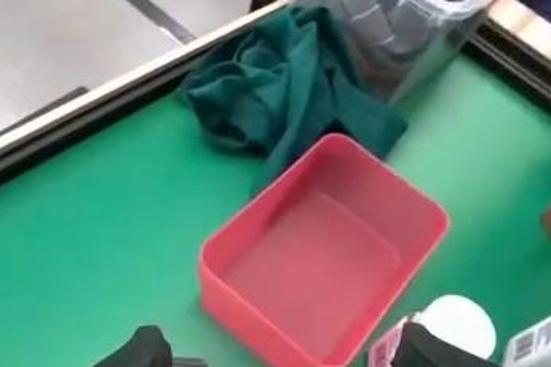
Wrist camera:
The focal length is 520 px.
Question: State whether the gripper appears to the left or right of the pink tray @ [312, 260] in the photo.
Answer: left

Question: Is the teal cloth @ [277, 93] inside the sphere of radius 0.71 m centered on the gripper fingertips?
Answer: yes

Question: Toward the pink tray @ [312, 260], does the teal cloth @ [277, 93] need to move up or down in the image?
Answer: down

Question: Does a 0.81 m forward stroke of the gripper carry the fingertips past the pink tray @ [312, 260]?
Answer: yes

